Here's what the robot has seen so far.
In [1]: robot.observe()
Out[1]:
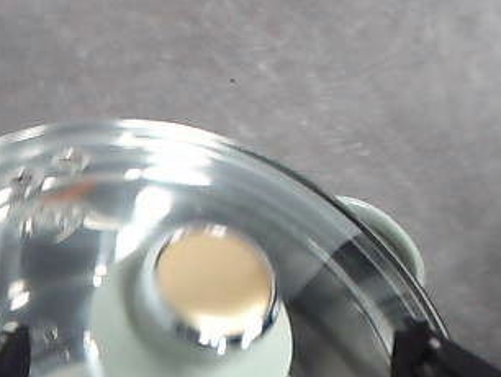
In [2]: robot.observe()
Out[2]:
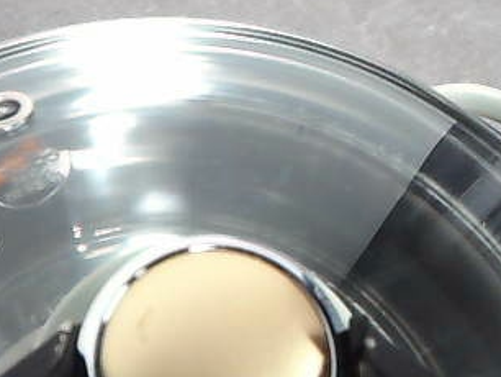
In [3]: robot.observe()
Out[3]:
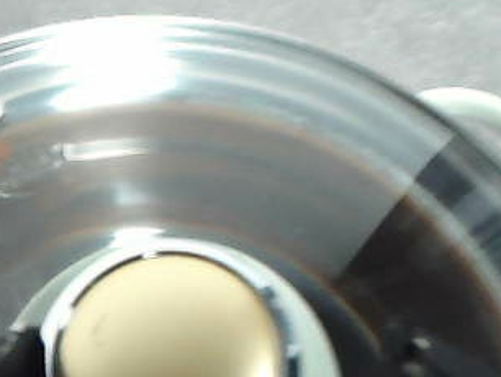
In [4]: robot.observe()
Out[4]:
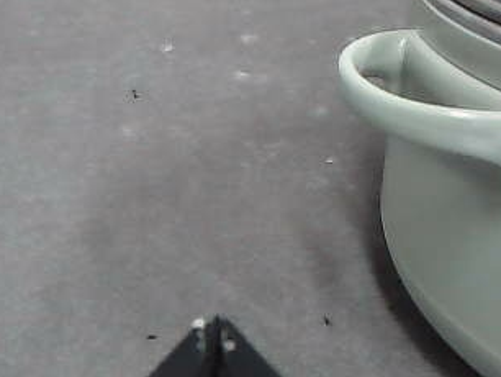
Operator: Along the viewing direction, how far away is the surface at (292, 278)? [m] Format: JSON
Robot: {"estimate_m": 0.338}
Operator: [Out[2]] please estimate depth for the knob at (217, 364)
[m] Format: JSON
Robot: {"estimate_m": 0.114}
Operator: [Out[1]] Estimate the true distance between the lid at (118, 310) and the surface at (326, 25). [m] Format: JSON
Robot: {"estimate_m": 0.522}
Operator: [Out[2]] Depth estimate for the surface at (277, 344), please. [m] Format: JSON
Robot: {"estimate_m": 0.117}
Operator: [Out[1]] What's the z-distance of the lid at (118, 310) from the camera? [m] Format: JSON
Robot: {"estimate_m": 0.246}
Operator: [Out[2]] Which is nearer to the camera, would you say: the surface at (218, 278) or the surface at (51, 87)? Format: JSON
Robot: {"estimate": "surface at (218, 278)"}
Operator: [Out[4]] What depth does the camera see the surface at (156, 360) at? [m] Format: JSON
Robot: {"estimate_m": 0.297}
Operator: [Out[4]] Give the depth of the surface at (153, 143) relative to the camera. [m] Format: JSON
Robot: {"estimate_m": 0.448}
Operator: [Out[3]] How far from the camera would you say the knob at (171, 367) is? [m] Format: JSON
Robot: {"estimate_m": 0.125}
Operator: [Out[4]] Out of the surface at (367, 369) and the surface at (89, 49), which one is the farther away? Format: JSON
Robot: {"estimate": "surface at (89, 49)"}
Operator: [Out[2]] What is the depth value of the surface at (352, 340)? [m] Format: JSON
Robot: {"estimate_m": 0.121}
